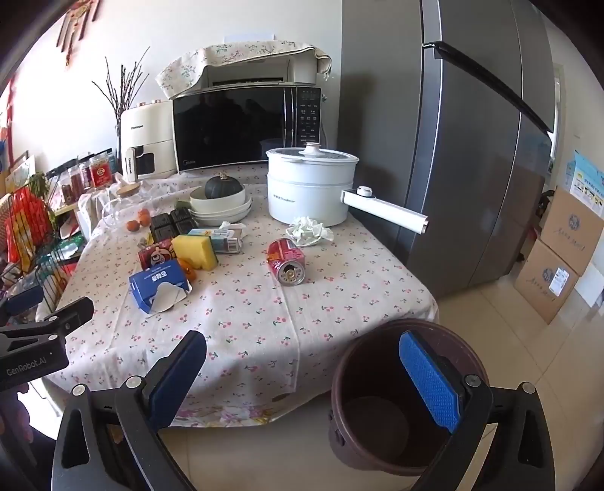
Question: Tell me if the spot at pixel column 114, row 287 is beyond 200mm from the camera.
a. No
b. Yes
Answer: b.

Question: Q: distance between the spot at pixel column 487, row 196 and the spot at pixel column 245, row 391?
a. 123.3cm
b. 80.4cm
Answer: b.

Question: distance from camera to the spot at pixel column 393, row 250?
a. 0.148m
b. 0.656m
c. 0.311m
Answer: b.

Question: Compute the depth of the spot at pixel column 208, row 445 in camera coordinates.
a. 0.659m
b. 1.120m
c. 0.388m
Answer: c.

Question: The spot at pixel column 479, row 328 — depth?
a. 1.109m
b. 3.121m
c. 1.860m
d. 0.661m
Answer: d.

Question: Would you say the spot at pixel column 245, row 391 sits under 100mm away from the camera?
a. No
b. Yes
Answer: a.

